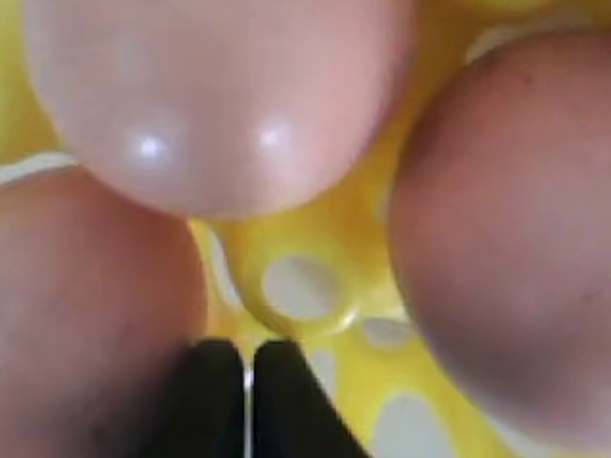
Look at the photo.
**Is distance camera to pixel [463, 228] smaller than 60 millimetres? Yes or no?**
no

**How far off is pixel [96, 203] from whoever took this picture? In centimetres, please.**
approximately 11 centimetres

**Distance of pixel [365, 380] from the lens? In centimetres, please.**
approximately 14 centimetres

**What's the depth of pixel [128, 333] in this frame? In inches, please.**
approximately 4 inches

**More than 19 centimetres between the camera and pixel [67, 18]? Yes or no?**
no

